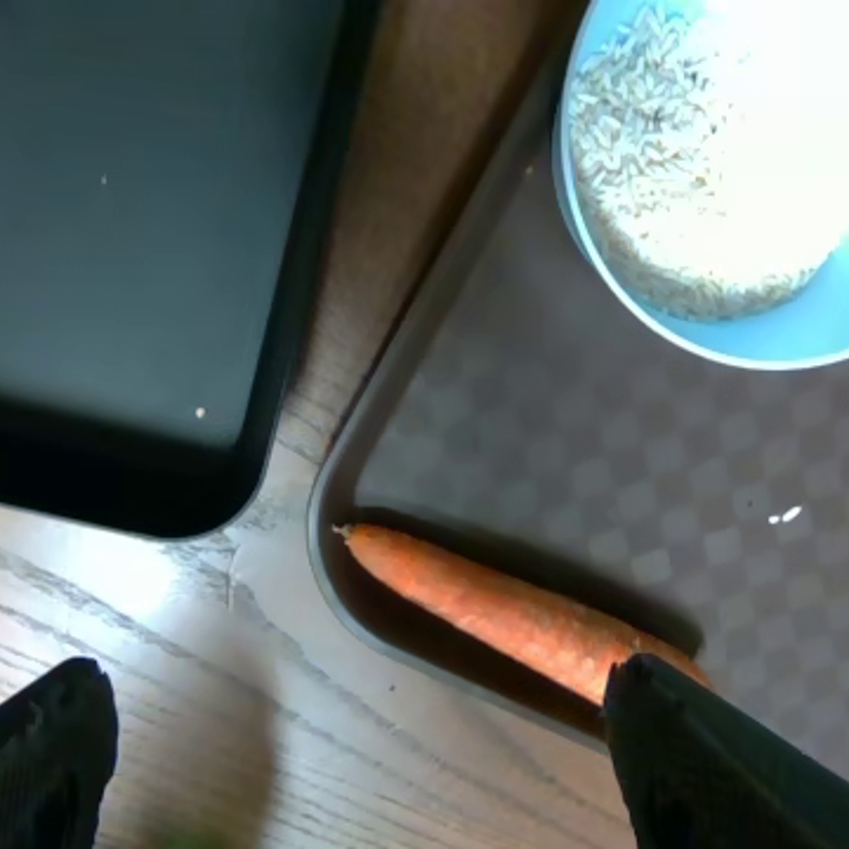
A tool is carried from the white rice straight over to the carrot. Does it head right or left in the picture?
left

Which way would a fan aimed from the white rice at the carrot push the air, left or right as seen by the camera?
left

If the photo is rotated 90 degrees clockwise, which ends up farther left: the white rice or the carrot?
the carrot

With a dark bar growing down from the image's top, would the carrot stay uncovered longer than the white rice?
yes

